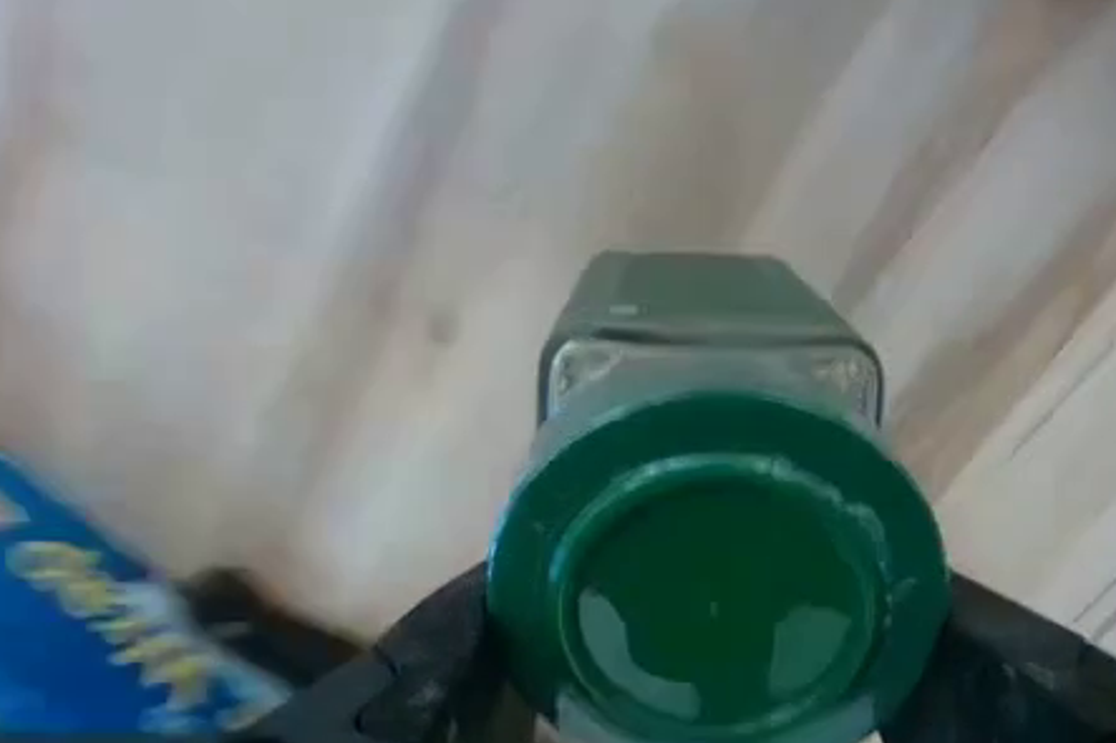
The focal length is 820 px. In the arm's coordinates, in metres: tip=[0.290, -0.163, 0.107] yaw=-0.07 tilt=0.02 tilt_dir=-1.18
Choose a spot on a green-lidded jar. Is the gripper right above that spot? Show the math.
Green-lidded jar: at (719, 598)
Going straight down, the gripper lands at: (691, 579)
Offset right in the image ≈ 0.000 m
Offset up in the image ≈ 0.016 m, ignoring height (the point only appears below the landing spot because of the viewpoint)
Image right, in the arm's axes = (cos(yaw), sin(yaw)) = (cos(-0.07), sin(-0.07)) = (0.998, -0.070)
Image up, in the arm's axes = (-sin(yaw), cos(yaw)) = (0.070, 0.998)
Move = offset right × image right + offset up × image up = 0.000 × (0.998, -0.070) + 0.016 × (0.070, 0.998) = (0.001, 0.016) m
Target = tip + move = (0.290, -0.163) + (0.001, 0.016) = (0.291, -0.147) m
Distance to move = √(0.001² + 0.016²) = 0.016 m
Lined up (within 0.02 m)? 0.016 < 0.02, so yes
